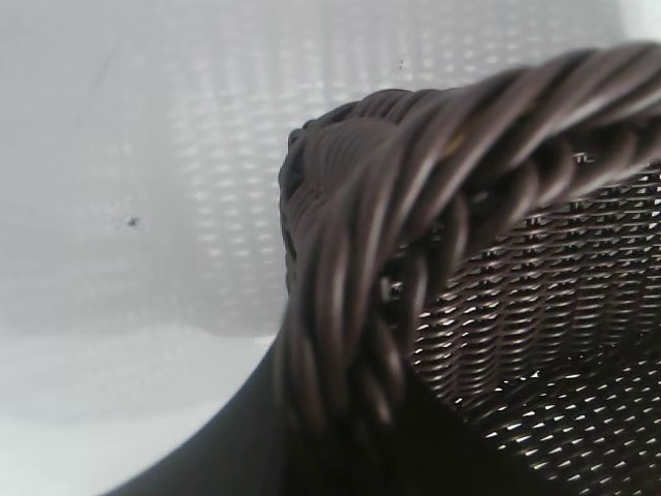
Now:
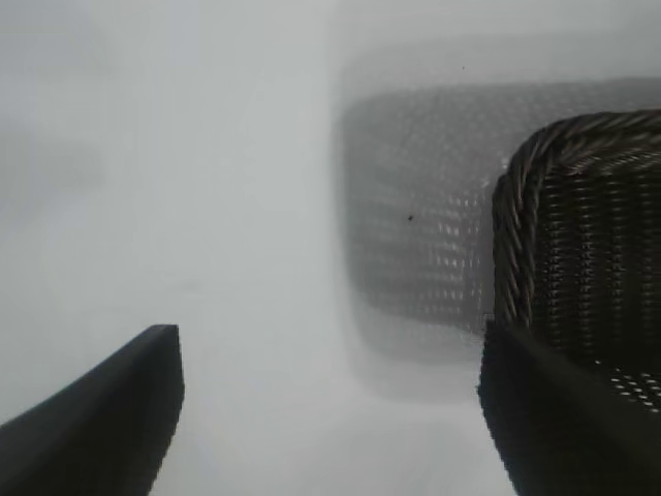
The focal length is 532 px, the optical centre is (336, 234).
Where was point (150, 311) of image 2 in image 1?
out of view
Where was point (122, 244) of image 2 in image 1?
out of view
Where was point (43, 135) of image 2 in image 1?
out of view
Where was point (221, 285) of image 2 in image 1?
out of view
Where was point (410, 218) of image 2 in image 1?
[133, 223]
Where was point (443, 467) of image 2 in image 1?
out of view
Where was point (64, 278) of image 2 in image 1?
out of view
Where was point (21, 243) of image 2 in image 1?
out of view
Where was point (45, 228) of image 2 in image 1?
out of view
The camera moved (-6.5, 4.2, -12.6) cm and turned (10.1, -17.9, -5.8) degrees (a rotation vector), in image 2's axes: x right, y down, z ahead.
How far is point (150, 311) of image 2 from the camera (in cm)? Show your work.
Match in image 1: out of view, so can't triangulate
Depth ≈ 35.5 cm
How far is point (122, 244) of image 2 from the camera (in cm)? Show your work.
Match in image 1: out of view, so can't triangulate
Depth ≈ 34.9 cm
